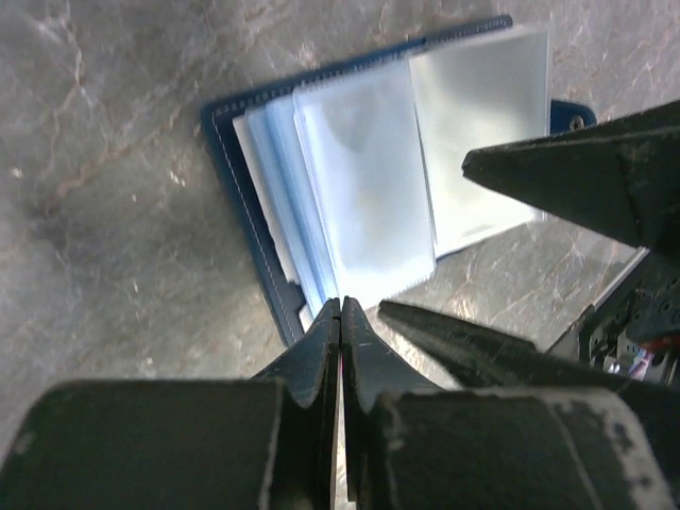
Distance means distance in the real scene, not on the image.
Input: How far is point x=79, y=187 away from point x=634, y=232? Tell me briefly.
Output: I'd say 0.186 m.
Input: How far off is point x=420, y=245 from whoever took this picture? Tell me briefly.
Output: Around 0.187 m.
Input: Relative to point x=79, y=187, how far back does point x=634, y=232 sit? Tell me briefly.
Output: Roughly 0.032 m farther from the camera.
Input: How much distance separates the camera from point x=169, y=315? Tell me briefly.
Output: That's 0.144 m.
